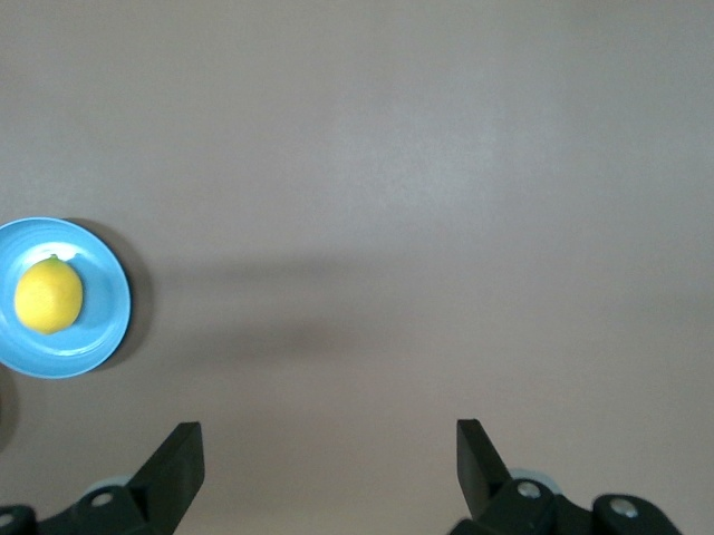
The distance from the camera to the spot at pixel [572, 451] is 0.572m.
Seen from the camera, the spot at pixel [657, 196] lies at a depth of 0.529m.
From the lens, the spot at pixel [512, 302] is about 0.545m away.
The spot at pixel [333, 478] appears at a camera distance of 0.575m.
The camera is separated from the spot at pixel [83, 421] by 0.563m.
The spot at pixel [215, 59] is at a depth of 0.506m.
